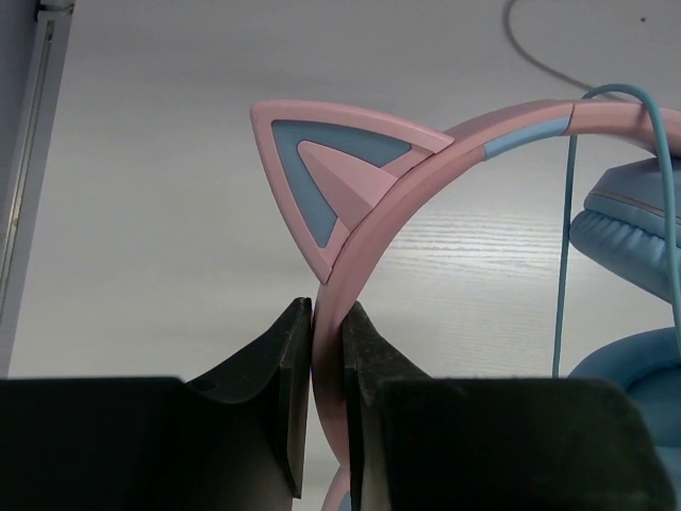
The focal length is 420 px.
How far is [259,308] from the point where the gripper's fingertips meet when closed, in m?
0.27

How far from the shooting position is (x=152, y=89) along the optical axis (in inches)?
16.94

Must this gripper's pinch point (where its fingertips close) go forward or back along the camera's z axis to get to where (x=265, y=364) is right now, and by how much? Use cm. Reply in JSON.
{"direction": "back", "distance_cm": 6.2}

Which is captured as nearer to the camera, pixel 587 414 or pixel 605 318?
pixel 587 414

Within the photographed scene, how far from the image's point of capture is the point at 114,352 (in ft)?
1.29

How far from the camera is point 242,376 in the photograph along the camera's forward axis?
80 millimetres

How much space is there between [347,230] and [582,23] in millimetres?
492

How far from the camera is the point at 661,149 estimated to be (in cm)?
11.1

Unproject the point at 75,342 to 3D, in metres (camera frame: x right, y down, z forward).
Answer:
(-0.257, 0.077, 0.395)

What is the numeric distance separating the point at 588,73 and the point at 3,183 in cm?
63.2

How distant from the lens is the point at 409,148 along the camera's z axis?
0.10 m

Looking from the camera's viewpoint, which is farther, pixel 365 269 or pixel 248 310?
pixel 248 310

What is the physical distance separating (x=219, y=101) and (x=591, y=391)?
1.504 ft

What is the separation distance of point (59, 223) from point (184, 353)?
0.18 metres

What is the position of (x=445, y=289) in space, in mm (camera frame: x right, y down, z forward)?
(99, 27, 407)

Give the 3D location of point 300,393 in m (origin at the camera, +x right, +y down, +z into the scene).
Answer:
(-0.011, 0.034, 0.107)

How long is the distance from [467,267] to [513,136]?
1.047 feet

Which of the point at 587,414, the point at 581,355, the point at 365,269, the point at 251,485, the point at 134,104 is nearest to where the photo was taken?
the point at 587,414

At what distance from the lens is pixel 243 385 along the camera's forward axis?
0.07 meters

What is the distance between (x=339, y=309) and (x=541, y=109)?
0.243 ft

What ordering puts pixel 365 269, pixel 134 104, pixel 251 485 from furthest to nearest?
1. pixel 134 104
2. pixel 365 269
3. pixel 251 485

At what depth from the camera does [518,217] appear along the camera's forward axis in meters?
0.42

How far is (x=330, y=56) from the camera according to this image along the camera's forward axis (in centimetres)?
43.8

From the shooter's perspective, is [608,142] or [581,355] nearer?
[581,355]

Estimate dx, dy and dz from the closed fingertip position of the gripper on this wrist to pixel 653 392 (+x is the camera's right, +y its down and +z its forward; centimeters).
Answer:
(12.0, 3.2, 0.2)

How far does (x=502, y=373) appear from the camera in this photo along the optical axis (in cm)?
39.7

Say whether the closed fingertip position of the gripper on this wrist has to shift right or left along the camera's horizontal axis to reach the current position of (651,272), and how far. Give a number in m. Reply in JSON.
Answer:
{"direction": "right", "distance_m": 0.092}
